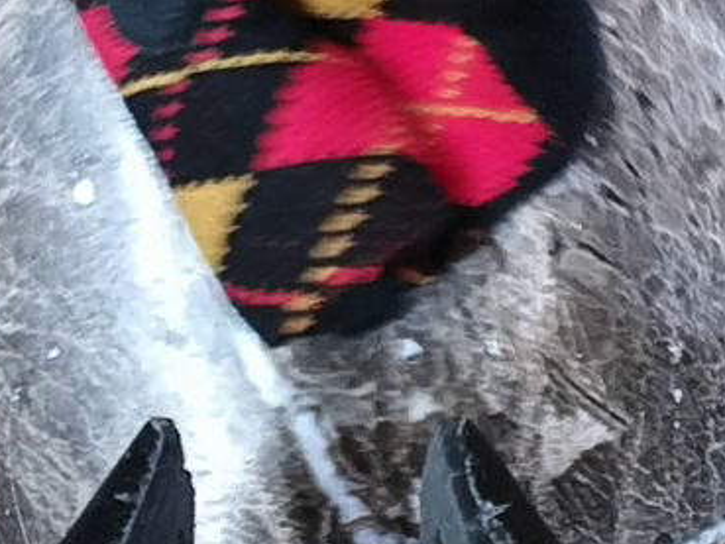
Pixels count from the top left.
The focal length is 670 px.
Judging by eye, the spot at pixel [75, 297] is 5.0 inches from the camera.
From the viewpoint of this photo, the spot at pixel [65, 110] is 5.0 inches away.
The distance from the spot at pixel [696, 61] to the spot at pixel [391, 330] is 3.3 inches.
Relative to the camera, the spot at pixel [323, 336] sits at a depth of 5.0 inches.
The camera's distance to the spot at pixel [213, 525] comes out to 5.0 inches.
